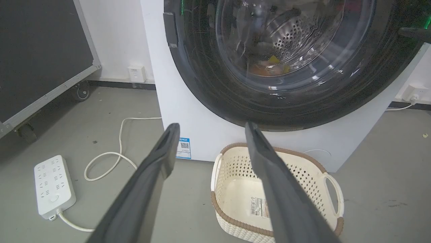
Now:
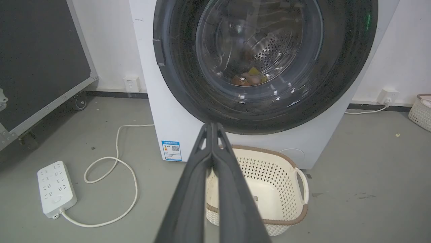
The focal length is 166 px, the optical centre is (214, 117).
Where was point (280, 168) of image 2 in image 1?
[305, 172]
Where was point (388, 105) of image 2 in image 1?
[414, 103]
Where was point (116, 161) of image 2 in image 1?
[119, 157]
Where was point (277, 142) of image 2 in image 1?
[302, 142]
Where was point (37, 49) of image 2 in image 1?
[33, 32]
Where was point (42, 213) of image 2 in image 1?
[38, 214]
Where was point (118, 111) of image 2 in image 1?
[122, 102]
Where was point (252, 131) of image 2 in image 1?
[277, 129]
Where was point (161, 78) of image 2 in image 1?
[171, 63]
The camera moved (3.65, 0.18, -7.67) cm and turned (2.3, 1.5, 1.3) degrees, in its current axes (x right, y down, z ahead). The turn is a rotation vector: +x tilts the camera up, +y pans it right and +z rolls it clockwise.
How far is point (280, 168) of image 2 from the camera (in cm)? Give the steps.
Match in image 1: (305, 172)
Lens distortion: small
Corrected for the turn = (305, 172) rotated by (-2.3, -1.5, -1.3) degrees = (302, 177)
Shift in x = 302 - 280 = 22 px
Pixels from centre = 302 - 214 = 88 px
Depth = (focal length × move right - pixels from centre × move ahead) / shift = (166 × 3.65 - 88 × (-7.67)) / 22 = (605.9 - (-674.96)) / 22 = 1280.86 / 22 = 58.2 cm
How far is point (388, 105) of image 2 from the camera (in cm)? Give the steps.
Match in image 1: (414, 103)
Lens distortion: too large to triangulate
Depth by eye ≈ 102.8 cm
